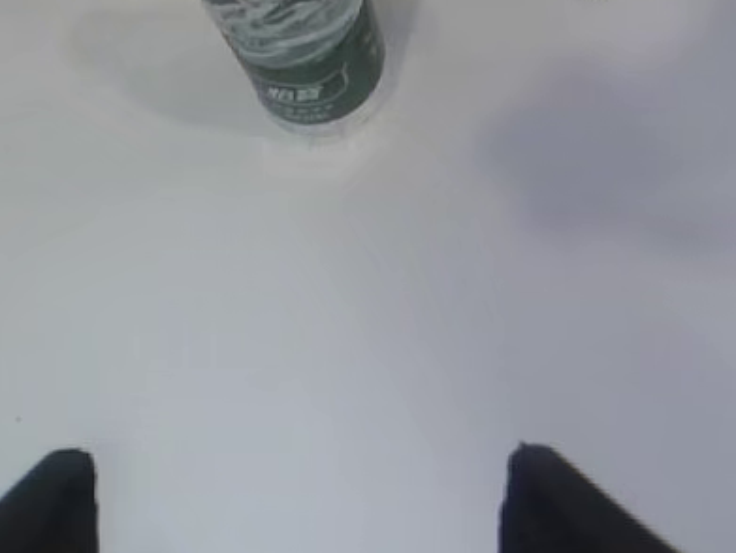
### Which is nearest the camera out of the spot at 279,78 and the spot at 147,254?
The spot at 279,78.

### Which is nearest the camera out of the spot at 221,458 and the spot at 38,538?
The spot at 38,538.

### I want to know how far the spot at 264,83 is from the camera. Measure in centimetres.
Roughly 36.7cm.

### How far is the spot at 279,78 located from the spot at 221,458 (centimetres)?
Roughly 16.3cm.

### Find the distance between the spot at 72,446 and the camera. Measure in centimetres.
Roughly 40.7cm.

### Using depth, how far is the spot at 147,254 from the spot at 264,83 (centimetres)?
Roughly 10.8cm.

